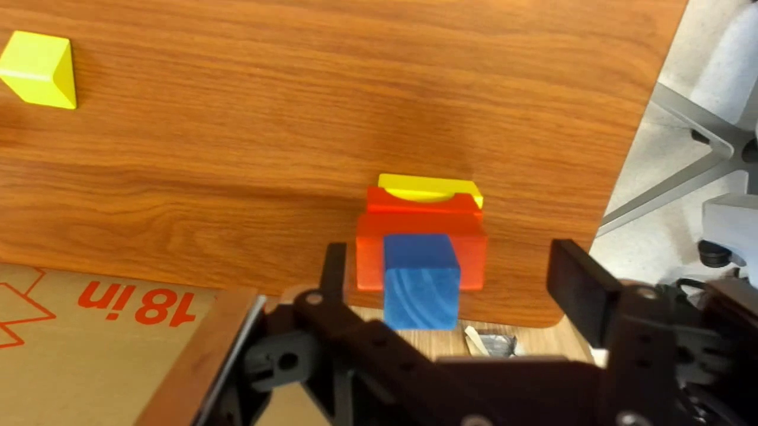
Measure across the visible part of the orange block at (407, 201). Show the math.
Actual span ≈ 6.3 cm
Endpoints: (366, 199), (478, 207)
Span in pixels = √((478 - 366)² + (207 - 199)²) = 112 px
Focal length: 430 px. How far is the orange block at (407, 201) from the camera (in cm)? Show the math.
Depth = focal length · actual span / span in pixels = 430 · 6.3 / 112 = 24.2 cm
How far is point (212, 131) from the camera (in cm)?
26.5
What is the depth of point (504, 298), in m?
0.317
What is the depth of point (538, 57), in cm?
25.0
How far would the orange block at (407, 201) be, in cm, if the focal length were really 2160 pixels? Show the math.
Depth = focal length · actual span / span in pixels = 2160 · 6.3 / 112 = 121.5 cm
